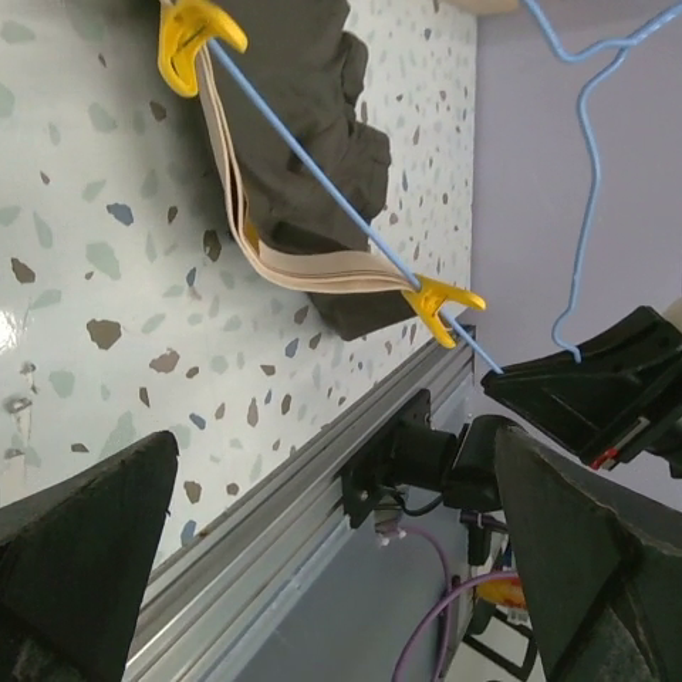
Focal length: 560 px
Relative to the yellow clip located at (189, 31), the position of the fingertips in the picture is lower.
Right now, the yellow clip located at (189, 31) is 16.6 centimeters from the gripper tips.
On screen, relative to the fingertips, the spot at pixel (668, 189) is higher.
